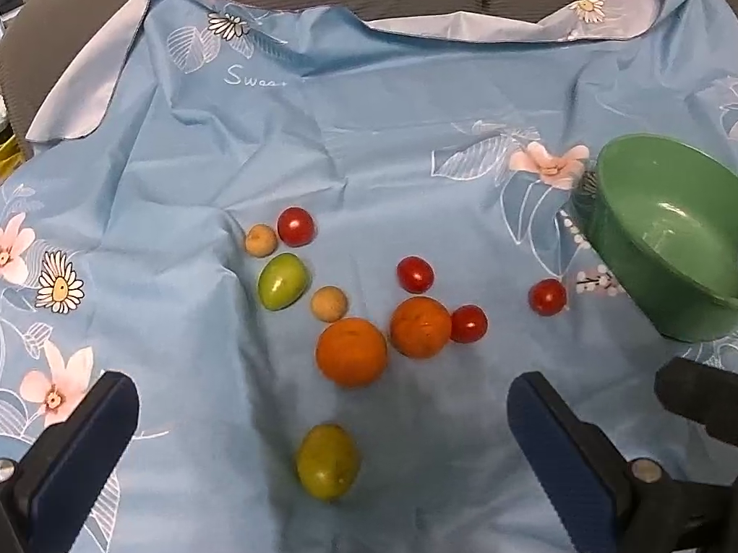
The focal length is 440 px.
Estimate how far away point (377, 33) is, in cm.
57.6
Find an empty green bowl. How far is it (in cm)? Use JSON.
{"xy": [680, 241], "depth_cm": 34.1}
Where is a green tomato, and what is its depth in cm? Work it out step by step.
Pixel: (282, 280)
Endpoints: (260, 304), (302, 261)
Apparent span = √((302 − 260)² + (304 − 261)²) = 60 px
True span ≈ 4.5 cm
Depth = focal length × true span / apparent span = 440 × 4.5 / 60 = 33.0 cm
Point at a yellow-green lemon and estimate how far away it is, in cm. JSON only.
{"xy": [327, 461], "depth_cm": 22.9}
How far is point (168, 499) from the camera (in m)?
0.24
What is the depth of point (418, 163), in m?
0.40
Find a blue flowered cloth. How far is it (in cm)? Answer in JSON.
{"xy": [181, 183], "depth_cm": 44.3}
